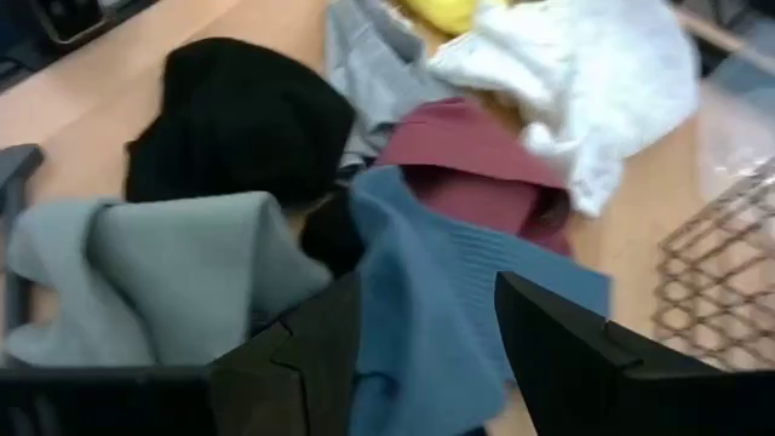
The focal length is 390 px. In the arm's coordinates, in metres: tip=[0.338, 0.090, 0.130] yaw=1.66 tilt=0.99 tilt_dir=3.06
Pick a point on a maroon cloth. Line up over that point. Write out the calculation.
Maroon cloth: at (466, 153)
Where the gripper would land: (376, 350)
Error right in the picture: about 0.055 m
Error up in the picture: about 0.125 m
Picture right, in the arm's axes = (cos(yaw), sin(yaw)) = (cos(1.66), sin(1.66)) = (-0.089, 0.996)
Picture up, in the arm's axes = (-sin(yaw), cos(yaw)) = (-0.996, -0.089)
Move = error right * picture right + error up * picture up = 0.055 * (-0.089, 0.996) + 0.125 * (-0.996, -0.089) = (-0.129, 0.044) m
Target = tip + move = (0.338, 0.090) + (-0.129, 0.044) = (0.209, 0.134) m
Length of the move = sqrt((-0.129)^2 + 0.044^2) = 0.136 m
Lined up before moving (within 0.02 m)? 0.136 >= 0.02, so no
